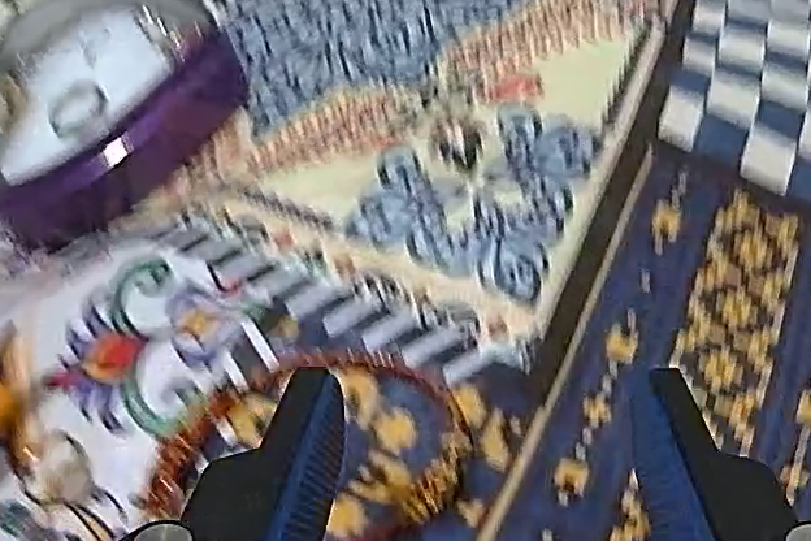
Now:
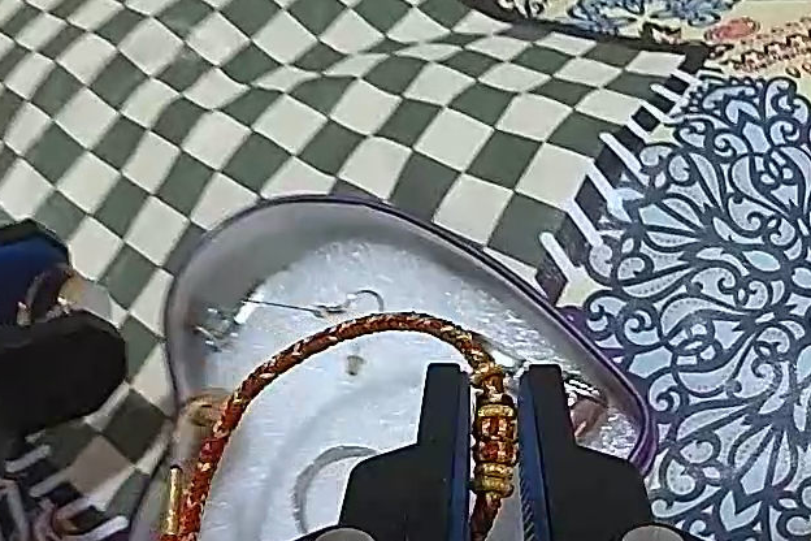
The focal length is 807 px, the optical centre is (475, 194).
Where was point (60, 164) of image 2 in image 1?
out of view
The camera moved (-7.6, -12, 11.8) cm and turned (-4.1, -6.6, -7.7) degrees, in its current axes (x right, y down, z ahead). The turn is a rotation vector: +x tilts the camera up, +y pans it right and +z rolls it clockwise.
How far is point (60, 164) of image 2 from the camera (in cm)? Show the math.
In image 1: out of view, so can't triangulate
Depth by eye ≈ 21.3 cm
